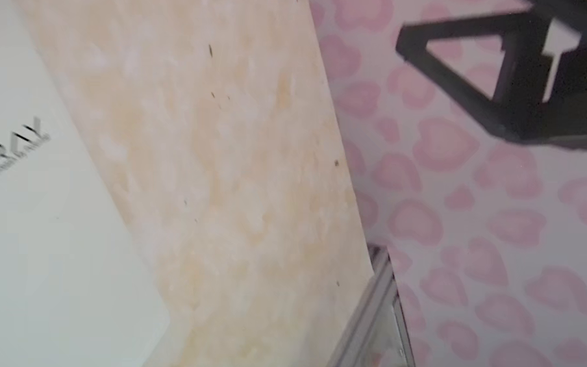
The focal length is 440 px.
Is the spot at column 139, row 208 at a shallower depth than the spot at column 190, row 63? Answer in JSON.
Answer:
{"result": true}
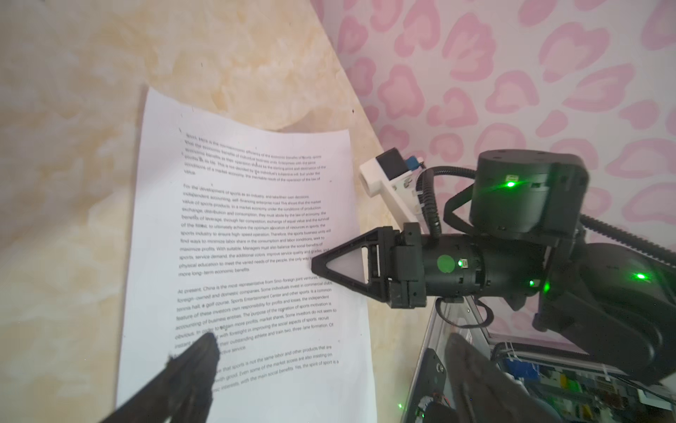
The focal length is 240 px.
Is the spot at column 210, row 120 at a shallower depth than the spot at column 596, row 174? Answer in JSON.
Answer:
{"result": true}
